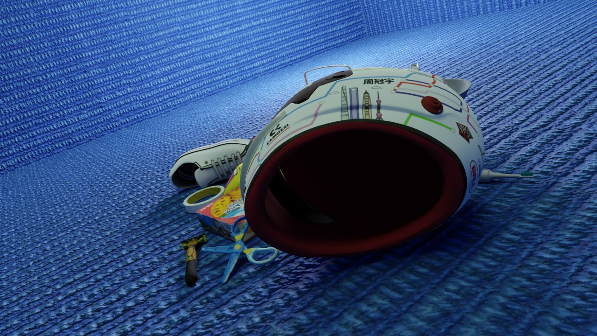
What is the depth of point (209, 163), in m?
0.981
